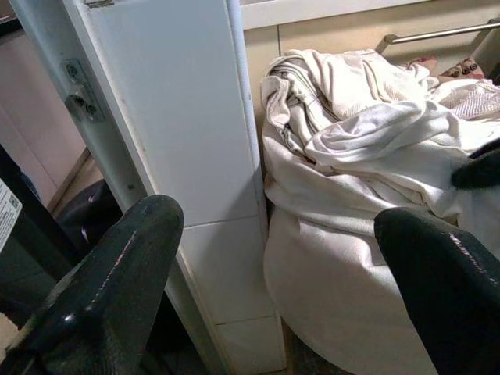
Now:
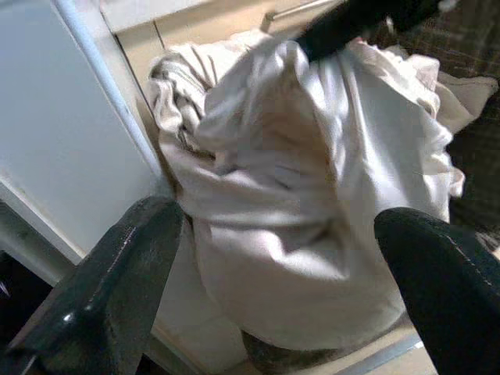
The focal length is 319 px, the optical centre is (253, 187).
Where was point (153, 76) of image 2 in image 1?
[271, 73]
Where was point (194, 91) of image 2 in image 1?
[308, 94]
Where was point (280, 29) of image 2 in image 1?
[396, 52]
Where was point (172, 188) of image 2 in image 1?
[262, 178]
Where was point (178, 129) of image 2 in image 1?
[284, 126]
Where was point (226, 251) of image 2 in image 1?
[311, 249]
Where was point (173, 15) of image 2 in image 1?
[296, 22]
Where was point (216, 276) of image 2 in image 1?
[289, 272]
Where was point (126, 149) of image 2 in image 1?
[238, 133]
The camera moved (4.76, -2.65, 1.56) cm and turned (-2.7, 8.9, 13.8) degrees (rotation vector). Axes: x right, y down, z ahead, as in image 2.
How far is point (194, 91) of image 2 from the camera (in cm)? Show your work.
In image 1: (308, 94)
Lens distortion: small
Corrected for the turn = (308, 94) rotated by (2.7, -8.9, -13.8) degrees = (233, 74)
Disparity in x = 233 - 194 = 39 px
Pixels from centre = 233 - 253 = -20 px
Depth = (focal length * move right - pixels from centre * move ahead) / disparity = (319 * 4.76 - (-20) * 1.56) / 39 = (1518.44 - (-31.2)) / 39 = 1549.64 / 39 = 39.7 cm
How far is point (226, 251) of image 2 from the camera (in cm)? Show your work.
In image 1: (311, 249)
Lens distortion: small
Corrected for the turn = (311, 249) rotated by (2.7, -8.9, -13.8) degrees = (272, 223)
Disparity in x = 272 - 226 = 46 px
Pixels from centre = 272 - 253 = 19 px
Depth = (focal length * move right - pixels from centre * move ahead) / disparity = (319 * 4.76 - 19 * 1.56) / 46 = (1518.44 - 29.64) / 46 = 1488.8 / 46 = 32.4 cm
